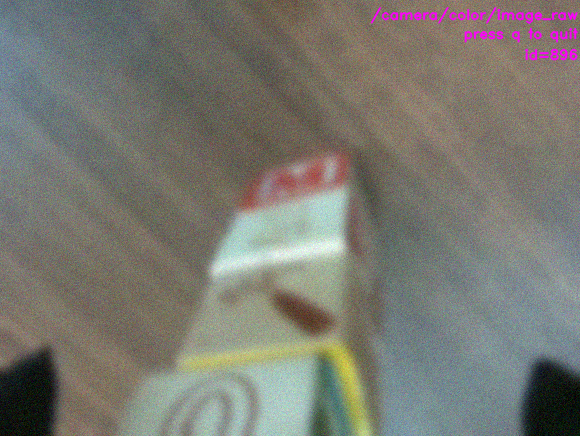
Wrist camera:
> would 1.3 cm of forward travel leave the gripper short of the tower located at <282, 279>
yes
